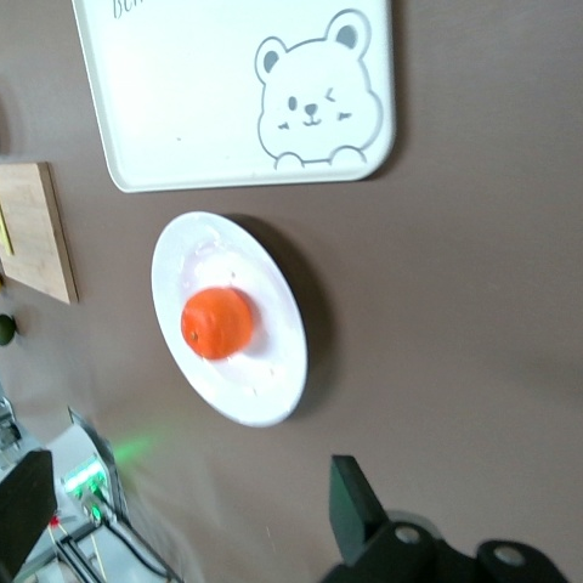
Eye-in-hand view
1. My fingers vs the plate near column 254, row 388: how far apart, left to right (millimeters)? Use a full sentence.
Laterally, the plate near column 254, row 388 lies away from the gripper tips by 43mm to the right.
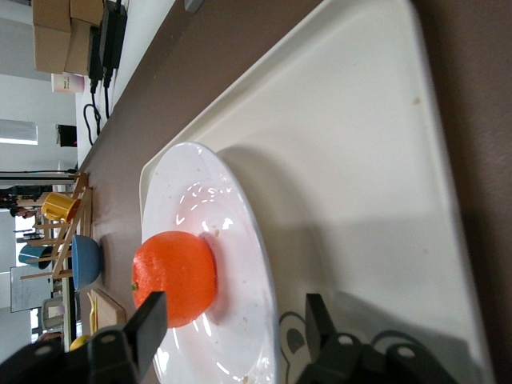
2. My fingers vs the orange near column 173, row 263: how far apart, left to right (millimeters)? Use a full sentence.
Laterally, the orange near column 173, row 263 lies away from the gripper tips by 50mm to the left.
